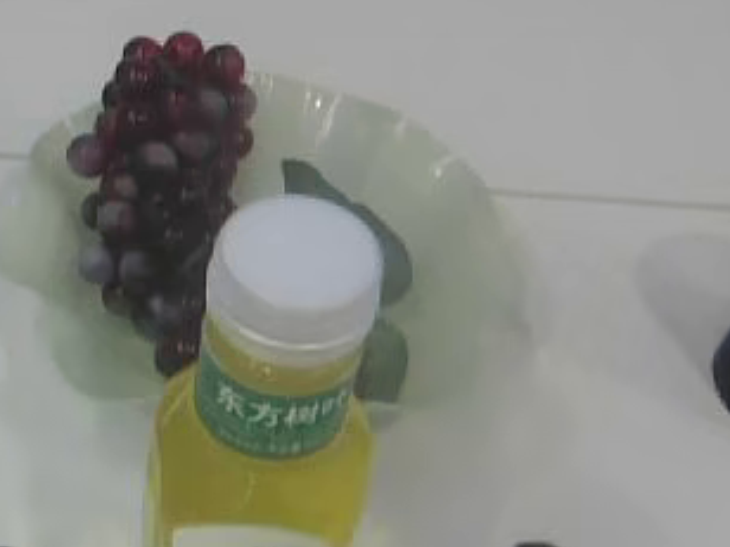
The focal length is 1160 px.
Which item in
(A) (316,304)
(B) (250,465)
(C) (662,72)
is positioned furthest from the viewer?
(C) (662,72)

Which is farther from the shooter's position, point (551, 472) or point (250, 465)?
point (551, 472)

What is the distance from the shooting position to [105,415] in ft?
1.52

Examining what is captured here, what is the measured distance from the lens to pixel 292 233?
0.880 feet

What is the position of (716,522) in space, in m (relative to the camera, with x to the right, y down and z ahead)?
(0.141, 0.101, 0.488)

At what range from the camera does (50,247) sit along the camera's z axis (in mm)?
471

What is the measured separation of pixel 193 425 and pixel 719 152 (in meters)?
0.46

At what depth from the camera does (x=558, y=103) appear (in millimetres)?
672

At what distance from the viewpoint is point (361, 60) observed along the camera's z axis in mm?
671

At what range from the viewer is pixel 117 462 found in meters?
0.45

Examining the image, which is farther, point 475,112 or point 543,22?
point 543,22

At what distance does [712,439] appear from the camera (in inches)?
20.43

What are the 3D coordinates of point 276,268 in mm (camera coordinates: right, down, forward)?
(-20, -1, 259)

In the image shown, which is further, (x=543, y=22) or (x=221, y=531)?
(x=543, y=22)

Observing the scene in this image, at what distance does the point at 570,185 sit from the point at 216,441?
0.38 metres

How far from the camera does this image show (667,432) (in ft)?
1.70

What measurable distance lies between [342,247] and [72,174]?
0.25 meters

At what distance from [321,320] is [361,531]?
0.706 feet

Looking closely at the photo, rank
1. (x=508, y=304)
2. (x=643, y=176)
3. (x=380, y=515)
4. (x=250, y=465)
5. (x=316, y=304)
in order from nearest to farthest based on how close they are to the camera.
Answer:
(x=316, y=304), (x=250, y=465), (x=380, y=515), (x=508, y=304), (x=643, y=176)

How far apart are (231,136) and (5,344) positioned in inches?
5.22

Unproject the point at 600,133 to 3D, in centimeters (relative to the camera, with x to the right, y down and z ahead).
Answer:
(12.7, -7.6, 65.9)

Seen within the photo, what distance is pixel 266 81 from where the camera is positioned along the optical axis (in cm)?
56.3

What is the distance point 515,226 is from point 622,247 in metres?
0.05
